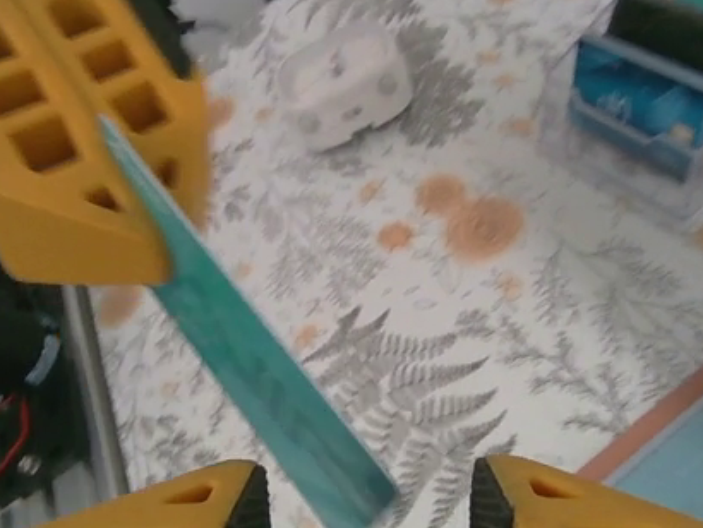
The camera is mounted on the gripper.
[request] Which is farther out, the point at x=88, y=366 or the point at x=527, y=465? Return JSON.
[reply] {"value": "point at x=88, y=366"}
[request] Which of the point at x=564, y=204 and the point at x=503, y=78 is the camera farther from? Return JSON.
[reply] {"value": "point at x=503, y=78"}
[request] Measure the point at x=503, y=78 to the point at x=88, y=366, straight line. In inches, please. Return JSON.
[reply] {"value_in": 13.5}
